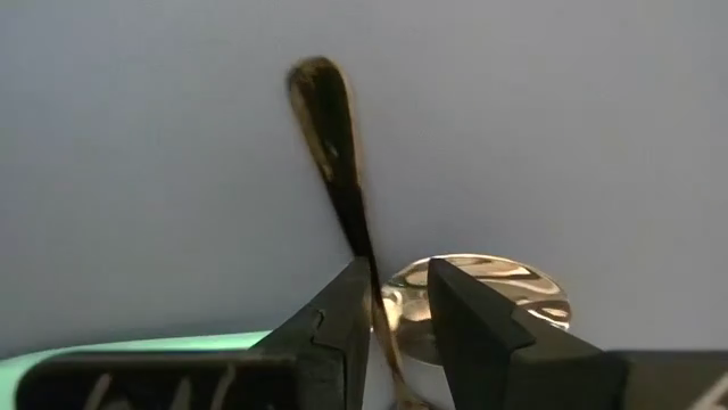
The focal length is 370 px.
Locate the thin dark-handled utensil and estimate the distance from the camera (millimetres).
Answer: (x=331, y=141), 111 millimeters
